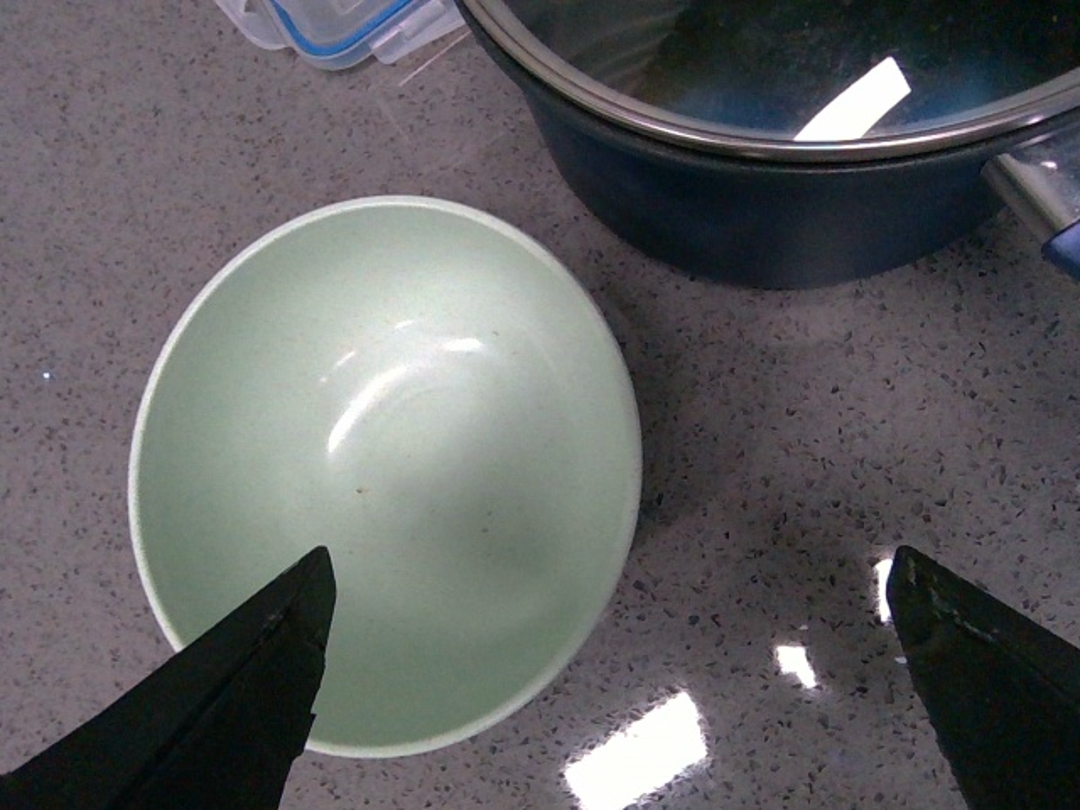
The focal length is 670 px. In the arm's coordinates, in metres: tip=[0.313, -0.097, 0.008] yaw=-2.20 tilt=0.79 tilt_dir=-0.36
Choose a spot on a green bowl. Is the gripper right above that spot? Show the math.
Green bowl: pixel (388, 475)
Spot straight below the gripper: (626, 567)
Error right in the image: about -0.080 m
Error up in the image: about 0.028 m
Image right, in the arm's axes = (cos(yaw), sin(yaw)) = (cos(-2.20), sin(-2.20)) = (-0.589, -0.808)
Image up, in the arm's axes = (-sin(yaw), cos(yaw)) = (0.808, -0.589)
Move = error right * image right + error up * image up = -0.080 * (-0.589, -0.808) + 0.028 * (0.808, -0.589) = (0.070, 0.048) m
Target = tip + move = (0.313, -0.097) + (0.070, 0.048) = (0.383, -0.049) m
Length of the move = sqrt(0.070^2 + 0.048^2) = 0.085 m
Lined up (within 0.02 m)? 0.085 >= 0.02, so no
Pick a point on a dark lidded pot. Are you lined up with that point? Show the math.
Dark lidded pot: pixel (760, 188)
Spot straight below the gripper: (626, 567)
Error right in the image: about 0.029 m
Error up in the image: about 0.071 m
Image right, in the arm's axes = (cos(yaw), sin(yaw)) = (cos(-2.20), sin(-2.20)) = (-0.589, -0.808)
Image up, in the arm's axes = (-sin(yaw), cos(yaw)) = (0.808, -0.589)
Move = error right * image right + error up * image up = 0.029 * (-0.589, -0.808) + 0.071 * (0.808, -0.589) = (0.040, -0.065) m
Target = tip + move = (0.313, -0.097) + (0.040, -0.065) = (0.353, -0.162) m
Length of the move = sqrt(0.040^2 + (-0.065)^2) = 0.076 m
Lined up (within 0.02 m)? 0.076 >= 0.02, so no
